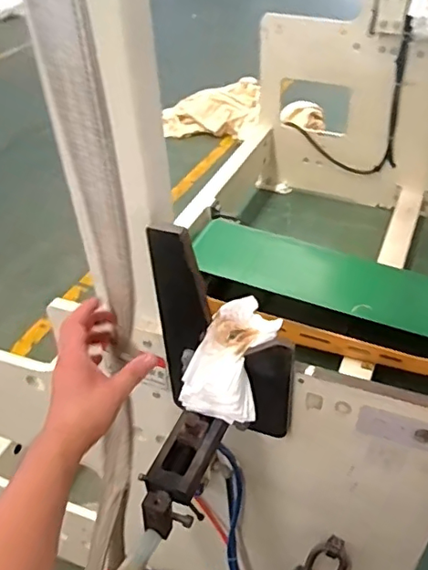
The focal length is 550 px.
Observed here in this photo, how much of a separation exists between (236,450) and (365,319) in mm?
1195

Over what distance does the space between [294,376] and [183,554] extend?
907 mm

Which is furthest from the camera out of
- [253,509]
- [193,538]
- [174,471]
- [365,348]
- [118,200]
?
[365,348]

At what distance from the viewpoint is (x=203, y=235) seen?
2455 millimetres

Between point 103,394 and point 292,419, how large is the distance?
34.2 centimetres

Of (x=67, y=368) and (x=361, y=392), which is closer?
(x=67, y=368)

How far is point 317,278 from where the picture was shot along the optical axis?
219.4 cm

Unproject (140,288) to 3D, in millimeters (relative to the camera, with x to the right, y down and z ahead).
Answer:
(-104, 7, 802)

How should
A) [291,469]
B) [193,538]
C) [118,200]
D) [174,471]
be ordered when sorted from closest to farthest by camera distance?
[118,200] < [174,471] < [291,469] < [193,538]

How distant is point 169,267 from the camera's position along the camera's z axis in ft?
2.363

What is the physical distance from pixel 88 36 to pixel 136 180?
239 millimetres

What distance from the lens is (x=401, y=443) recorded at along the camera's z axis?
753 millimetres

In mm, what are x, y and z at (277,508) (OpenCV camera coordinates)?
(123, 432, 1027)

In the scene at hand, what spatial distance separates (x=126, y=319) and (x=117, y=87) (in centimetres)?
25.4

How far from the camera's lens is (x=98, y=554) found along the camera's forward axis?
0.852 meters

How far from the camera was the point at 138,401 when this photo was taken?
105.1 cm

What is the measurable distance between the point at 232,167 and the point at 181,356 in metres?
2.200

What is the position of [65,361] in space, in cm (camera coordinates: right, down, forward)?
(-15.3, 8.0, 58.1)

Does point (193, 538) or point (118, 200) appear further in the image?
point (193, 538)

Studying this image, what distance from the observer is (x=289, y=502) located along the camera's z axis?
100.6 cm

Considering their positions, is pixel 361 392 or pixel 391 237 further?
pixel 391 237

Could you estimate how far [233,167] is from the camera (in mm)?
2872

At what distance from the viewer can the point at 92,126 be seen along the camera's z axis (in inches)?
19.72
